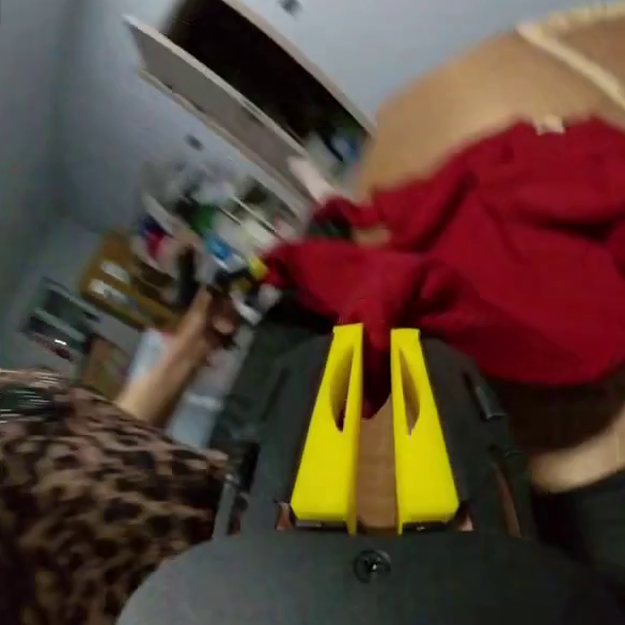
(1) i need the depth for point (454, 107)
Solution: Point (454, 107) sits about 73.5 cm away.
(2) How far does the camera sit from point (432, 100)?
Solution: Close to 89.4 cm.
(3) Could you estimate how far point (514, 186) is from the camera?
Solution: It's about 40.6 cm away.
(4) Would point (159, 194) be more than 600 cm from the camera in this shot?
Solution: No.
